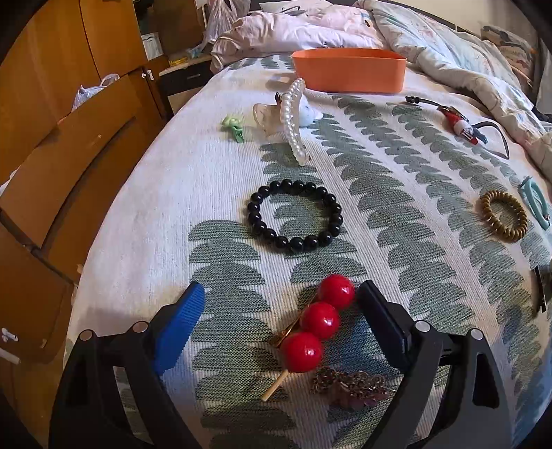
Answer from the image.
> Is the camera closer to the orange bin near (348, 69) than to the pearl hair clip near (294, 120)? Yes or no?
No.
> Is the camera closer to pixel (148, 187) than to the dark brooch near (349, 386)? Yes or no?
No.
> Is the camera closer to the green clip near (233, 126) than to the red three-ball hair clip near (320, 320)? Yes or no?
No.
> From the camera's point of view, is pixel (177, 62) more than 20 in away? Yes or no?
Yes.
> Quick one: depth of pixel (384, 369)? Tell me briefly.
The camera is separated from pixel (384, 369) by 8.1 cm.
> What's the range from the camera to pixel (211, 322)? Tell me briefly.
The distance from the camera to pixel (211, 322) is 10.5 cm.
